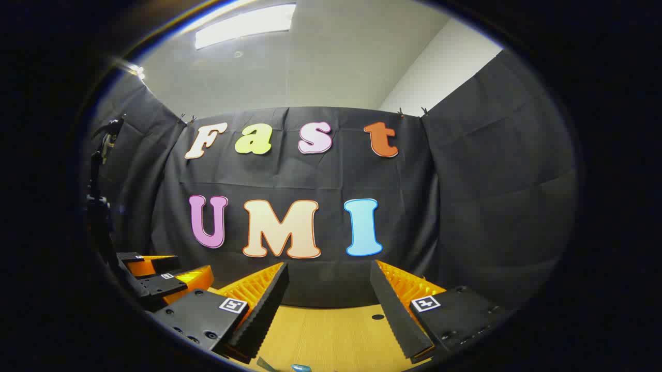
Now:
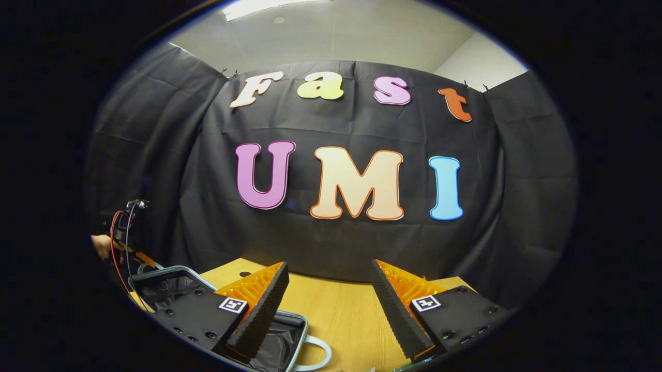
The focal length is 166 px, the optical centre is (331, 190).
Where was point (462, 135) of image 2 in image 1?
[384, 172]
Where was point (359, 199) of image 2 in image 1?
[279, 241]
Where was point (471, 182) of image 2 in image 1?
[391, 218]
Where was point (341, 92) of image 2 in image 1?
[269, 146]
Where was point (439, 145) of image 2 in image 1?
[357, 187]
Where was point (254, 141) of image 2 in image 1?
[201, 194]
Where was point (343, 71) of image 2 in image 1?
[275, 120]
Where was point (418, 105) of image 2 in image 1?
[338, 149]
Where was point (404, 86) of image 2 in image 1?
[328, 130]
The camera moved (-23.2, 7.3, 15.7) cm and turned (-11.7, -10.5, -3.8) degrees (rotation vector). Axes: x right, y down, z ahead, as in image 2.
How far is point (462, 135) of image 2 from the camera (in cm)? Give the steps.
In image 1: (384, 172)
Lens distortion: too large to triangulate
Depth: about 63.2 cm
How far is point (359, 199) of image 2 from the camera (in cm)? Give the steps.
In image 1: (279, 241)
Lens distortion: too large to triangulate
Depth: about 65.2 cm
